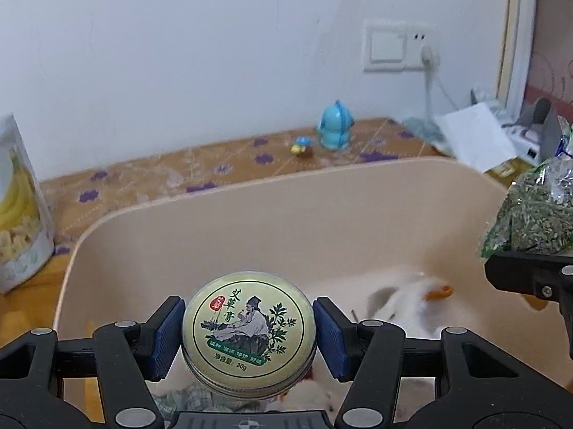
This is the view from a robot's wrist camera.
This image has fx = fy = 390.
[request] To hold on to the banana-chip pouch with a single half-width crop, which side should I cut away, left or right?
[reply] right
[request] With focus locked on the blue figurine, does the banana-chip pouch sit behind the focus or in front of the focus?
[reply] in front of the focus
[request] In the camera image, which way should you not move to go from the banana-chip pouch toward the blue figurine, right or left?
[reply] left
[request] Working up from the photo's lower edge, would the banana-chip pouch be met later than the blue figurine?
[reply] no
[request] If a loop walks image rows from top to bottom, which of the blue figurine or the banana-chip pouch does it hit last?
[reply] the banana-chip pouch
